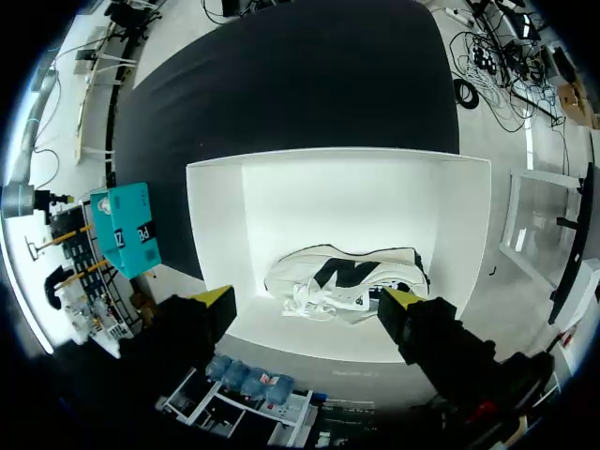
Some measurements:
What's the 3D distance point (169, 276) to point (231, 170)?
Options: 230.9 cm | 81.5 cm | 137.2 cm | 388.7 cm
230.9 cm
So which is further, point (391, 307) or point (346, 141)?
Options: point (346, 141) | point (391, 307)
point (346, 141)
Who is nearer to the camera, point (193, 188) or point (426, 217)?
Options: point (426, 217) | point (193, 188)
point (193, 188)
